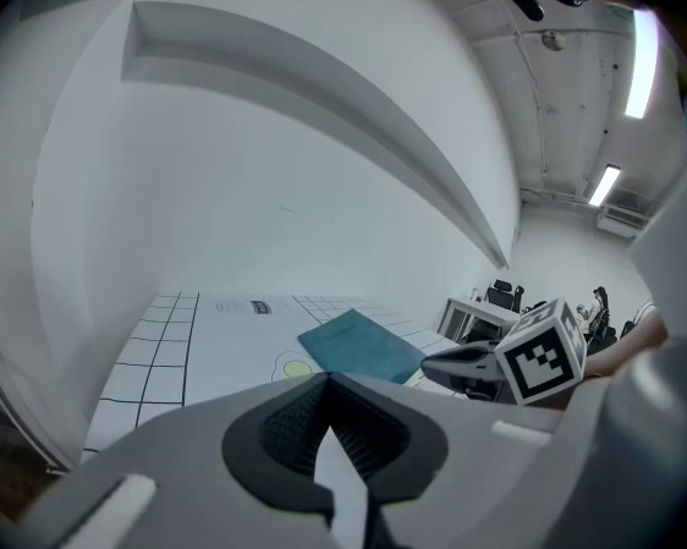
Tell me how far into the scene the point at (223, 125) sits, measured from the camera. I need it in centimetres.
around 35.8 cm

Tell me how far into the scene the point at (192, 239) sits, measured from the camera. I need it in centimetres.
around 39.8 cm

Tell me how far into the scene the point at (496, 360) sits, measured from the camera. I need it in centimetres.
around 17.3 cm

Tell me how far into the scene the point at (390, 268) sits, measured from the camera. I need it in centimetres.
around 89.5 cm

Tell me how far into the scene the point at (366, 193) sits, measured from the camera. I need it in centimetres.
around 69.0 cm

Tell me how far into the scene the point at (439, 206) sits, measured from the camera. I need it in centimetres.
around 102.4 cm

